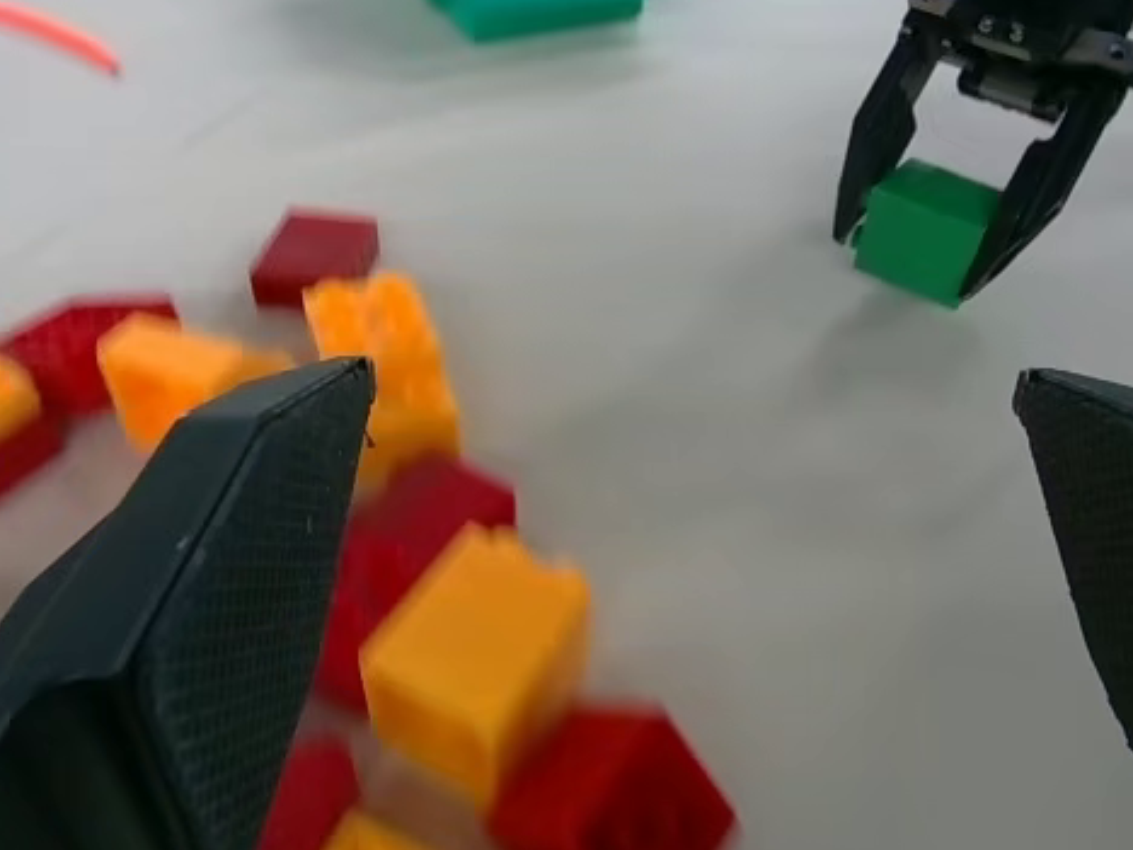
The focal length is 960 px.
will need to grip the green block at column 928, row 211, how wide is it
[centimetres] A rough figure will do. 4
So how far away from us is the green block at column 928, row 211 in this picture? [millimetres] 323
